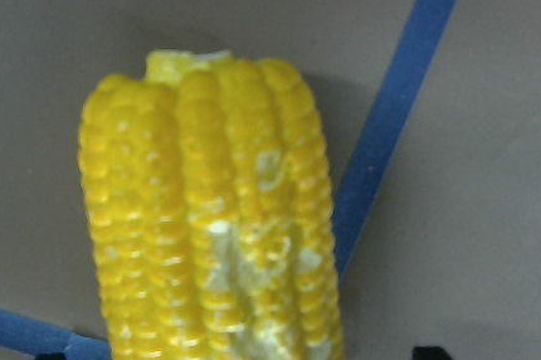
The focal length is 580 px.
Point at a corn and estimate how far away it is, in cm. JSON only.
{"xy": [203, 160], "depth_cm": 10.4}
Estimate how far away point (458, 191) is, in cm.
15.6
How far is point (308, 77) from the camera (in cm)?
14.8
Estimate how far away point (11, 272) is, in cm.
15.2
